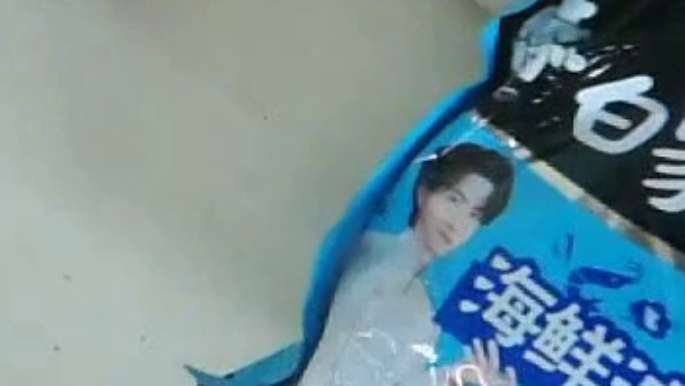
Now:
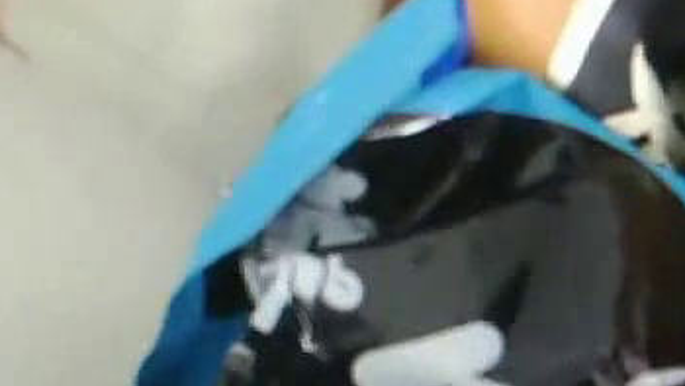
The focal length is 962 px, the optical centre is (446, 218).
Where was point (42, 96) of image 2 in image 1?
out of view
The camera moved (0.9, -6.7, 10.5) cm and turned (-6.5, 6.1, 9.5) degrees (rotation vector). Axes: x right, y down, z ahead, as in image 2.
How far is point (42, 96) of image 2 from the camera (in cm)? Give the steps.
In image 1: out of view, so can't triangulate
Estimated depth ≈ 13.5 cm
